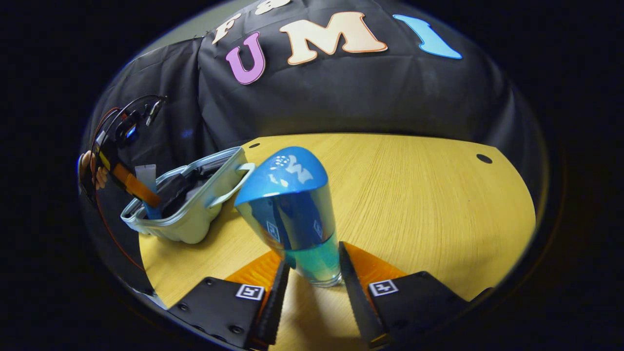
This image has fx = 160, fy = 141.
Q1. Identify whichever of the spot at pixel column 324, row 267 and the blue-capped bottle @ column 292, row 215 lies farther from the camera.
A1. The spot at pixel column 324, row 267

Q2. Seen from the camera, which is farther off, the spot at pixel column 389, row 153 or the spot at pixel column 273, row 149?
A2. The spot at pixel column 273, row 149

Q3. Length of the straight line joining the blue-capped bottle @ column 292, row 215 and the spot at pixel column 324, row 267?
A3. 6.6 centimetres

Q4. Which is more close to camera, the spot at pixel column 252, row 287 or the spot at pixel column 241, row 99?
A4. The spot at pixel column 252, row 287

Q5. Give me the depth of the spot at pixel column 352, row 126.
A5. 52.1 centimetres

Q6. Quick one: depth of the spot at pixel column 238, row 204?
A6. 6.6 centimetres

